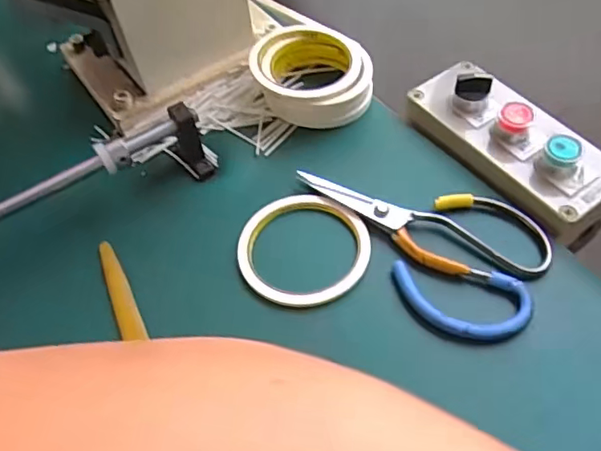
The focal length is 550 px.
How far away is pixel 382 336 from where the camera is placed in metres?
0.36

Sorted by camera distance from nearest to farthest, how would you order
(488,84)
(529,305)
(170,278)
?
1. (529,305)
2. (170,278)
3. (488,84)

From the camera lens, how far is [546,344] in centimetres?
34.1

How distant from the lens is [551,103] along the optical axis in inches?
36.09

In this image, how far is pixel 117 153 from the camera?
0.40 meters

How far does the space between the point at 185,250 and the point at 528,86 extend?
0.74 m

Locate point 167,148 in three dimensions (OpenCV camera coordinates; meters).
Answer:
(-0.111, -0.064, 0.468)

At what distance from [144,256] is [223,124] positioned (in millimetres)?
137

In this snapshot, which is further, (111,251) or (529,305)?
(111,251)

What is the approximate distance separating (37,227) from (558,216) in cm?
36.9

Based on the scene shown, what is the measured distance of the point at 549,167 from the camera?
39.6 cm

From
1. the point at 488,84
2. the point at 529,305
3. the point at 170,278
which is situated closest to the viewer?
the point at 529,305

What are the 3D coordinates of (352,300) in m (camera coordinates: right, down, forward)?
(0.035, 0.051, 0.371)

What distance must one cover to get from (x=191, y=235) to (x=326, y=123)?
147 mm

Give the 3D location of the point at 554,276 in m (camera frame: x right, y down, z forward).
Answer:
(0.172, 0.035, 0.365)

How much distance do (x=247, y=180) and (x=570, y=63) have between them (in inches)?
26.78

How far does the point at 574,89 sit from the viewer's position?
34.90 inches

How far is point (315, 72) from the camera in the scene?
0.51m

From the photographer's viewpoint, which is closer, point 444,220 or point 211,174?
point 444,220

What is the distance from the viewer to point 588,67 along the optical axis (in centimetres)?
85.5

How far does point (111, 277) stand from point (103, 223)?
0.05 meters

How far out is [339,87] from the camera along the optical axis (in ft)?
1.48

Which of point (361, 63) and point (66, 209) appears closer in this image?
point (66, 209)
